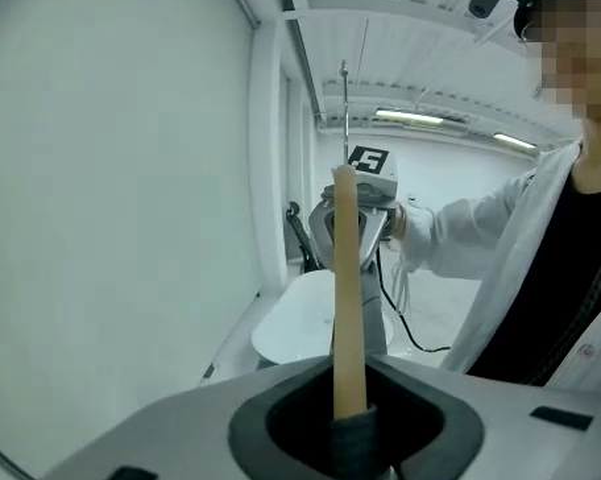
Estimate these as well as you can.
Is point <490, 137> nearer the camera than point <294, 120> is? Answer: No.
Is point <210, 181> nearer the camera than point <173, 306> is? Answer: No.
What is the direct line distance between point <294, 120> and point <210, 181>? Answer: About 1.73 metres.
